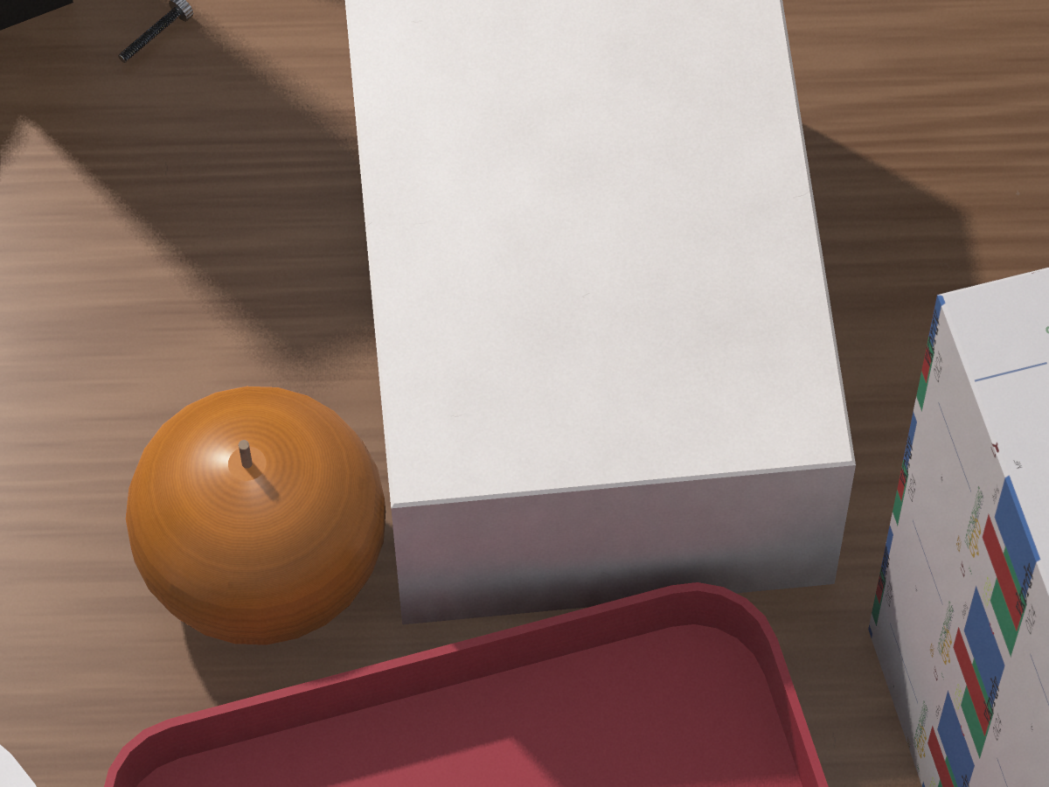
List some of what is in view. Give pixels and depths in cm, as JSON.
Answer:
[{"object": "box", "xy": [595, 302], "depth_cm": 82.8}]

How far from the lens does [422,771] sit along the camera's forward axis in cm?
84.6

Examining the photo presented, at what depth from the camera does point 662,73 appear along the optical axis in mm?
856

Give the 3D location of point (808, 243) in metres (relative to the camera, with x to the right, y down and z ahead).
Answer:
(0.068, -0.036, 0.834)

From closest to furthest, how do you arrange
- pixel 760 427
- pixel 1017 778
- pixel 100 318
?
pixel 1017 778 < pixel 760 427 < pixel 100 318

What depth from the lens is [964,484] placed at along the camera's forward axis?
2.382ft

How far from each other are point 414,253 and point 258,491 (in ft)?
0.224

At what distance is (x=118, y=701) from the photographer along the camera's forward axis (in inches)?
33.77

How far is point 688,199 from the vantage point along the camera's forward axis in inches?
33.07

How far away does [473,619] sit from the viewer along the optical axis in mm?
867

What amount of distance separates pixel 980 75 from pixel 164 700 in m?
0.276

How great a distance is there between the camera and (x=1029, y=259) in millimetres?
912

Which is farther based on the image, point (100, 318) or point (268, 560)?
point (100, 318)

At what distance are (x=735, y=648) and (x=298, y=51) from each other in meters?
0.208

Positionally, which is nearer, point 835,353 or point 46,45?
point 835,353

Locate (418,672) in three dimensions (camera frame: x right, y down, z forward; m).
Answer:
(-0.026, 0.067, 0.842)

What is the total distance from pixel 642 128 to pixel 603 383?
7.0cm

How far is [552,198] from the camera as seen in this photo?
2.757 feet
